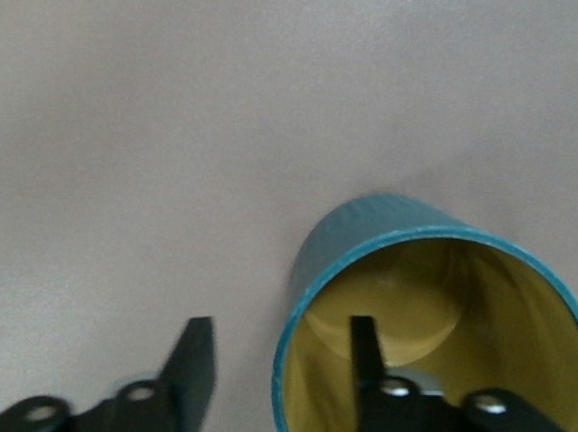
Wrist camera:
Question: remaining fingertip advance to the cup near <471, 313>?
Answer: 0.045 m

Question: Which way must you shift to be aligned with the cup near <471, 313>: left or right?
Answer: Right

